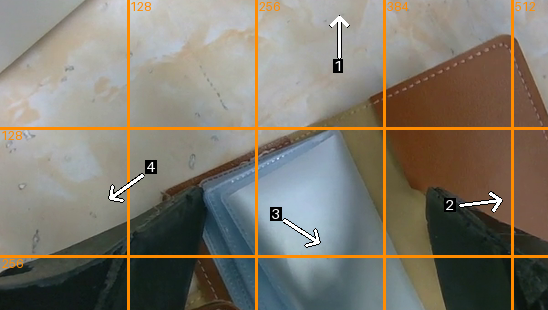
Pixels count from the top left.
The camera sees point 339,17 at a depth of 19 cm.
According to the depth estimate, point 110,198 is 16 cm from the camera.
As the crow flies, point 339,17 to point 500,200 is 11 cm.
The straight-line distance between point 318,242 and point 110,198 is 8 cm.
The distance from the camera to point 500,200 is 15 cm.
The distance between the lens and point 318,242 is 15 cm.
